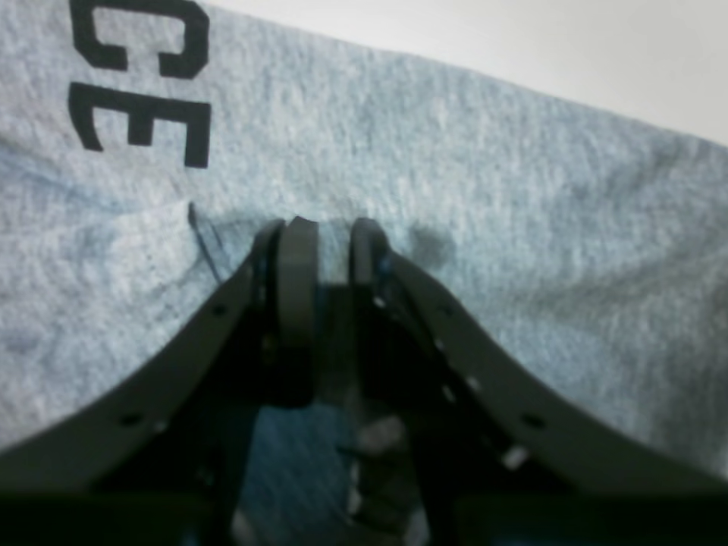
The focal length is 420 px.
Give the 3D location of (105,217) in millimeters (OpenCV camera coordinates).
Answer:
(-72, -15, 113)

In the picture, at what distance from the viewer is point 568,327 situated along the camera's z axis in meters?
0.12

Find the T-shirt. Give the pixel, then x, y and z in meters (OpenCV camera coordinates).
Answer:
(477, 227), at (0.032, -0.013, 0.117)

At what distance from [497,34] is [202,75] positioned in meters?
0.08

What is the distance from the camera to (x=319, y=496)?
0.12m

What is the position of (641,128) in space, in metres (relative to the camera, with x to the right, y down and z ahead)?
(0.081, -0.042, 0.121)

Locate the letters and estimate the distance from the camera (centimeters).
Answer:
(136,98), 11.0 centimeters

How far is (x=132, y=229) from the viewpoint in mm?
113

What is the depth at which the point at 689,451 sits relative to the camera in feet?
0.42

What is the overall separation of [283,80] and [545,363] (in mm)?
108

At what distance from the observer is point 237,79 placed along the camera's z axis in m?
0.11

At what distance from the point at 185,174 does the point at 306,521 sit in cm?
10.6

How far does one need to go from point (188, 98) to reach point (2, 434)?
0.354 feet

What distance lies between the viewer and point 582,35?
0.395 feet

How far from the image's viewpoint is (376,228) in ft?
0.36

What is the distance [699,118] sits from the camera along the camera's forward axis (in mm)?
126
